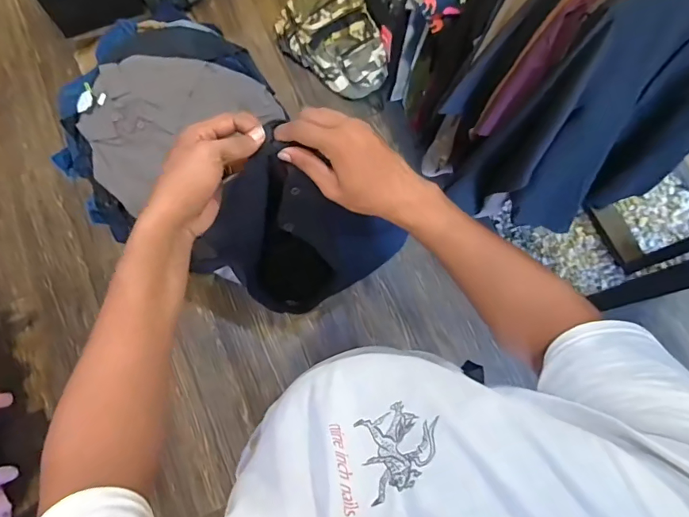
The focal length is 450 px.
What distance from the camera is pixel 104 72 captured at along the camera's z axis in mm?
1050

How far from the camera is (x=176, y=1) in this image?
68.27 inches

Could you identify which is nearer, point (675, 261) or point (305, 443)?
point (305, 443)

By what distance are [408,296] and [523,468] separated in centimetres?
128.9

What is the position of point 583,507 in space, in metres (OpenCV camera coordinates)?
(0.129, 0.134, 0.242)

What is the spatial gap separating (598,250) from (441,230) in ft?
4.308

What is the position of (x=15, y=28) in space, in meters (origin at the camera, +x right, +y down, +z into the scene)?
(-1.310, -0.914, 1.784)

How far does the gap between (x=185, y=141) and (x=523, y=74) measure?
563 mm

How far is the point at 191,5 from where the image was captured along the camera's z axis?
5.847 feet

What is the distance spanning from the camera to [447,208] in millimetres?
432

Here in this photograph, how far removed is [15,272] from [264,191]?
1505 millimetres

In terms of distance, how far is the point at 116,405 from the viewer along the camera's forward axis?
37.2cm

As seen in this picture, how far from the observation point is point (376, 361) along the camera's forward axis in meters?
0.445

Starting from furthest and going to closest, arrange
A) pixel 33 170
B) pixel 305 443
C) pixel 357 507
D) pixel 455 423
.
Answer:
pixel 33 170
pixel 305 443
pixel 455 423
pixel 357 507

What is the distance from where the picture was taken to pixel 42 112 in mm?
1705

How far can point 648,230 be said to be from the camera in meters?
1.529

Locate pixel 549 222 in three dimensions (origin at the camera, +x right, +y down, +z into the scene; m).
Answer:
(0.470, -0.083, 1.031)

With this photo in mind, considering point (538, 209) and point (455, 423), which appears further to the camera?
point (538, 209)

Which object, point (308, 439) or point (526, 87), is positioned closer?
point (308, 439)

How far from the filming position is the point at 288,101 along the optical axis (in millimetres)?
1763

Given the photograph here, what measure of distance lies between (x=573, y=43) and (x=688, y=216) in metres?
1.261

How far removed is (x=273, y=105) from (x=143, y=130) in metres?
0.329

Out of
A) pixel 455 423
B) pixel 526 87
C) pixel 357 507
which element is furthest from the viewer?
pixel 526 87
